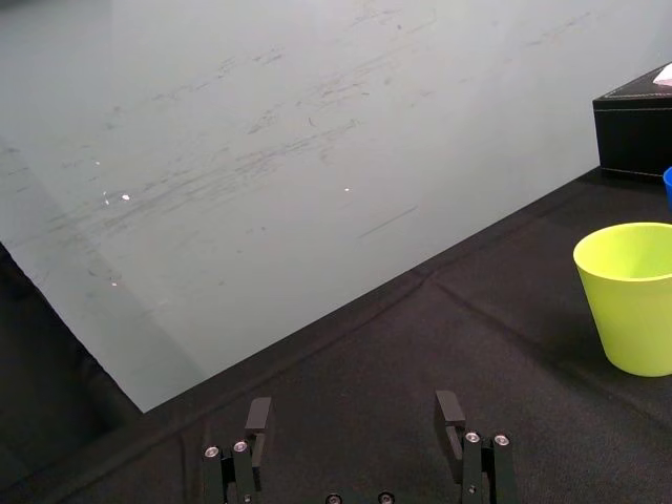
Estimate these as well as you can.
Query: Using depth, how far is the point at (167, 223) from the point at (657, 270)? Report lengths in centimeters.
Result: Roughly 60.5 cm in a straight line.
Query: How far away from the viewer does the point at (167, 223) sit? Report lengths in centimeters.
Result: Estimated at 64.1 cm.
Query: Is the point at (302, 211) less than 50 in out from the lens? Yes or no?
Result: yes
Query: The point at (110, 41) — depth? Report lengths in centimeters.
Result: Maybe 55.6 cm.
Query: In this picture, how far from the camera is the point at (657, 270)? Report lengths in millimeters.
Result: Around 269 mm.
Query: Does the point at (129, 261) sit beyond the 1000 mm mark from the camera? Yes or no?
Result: no
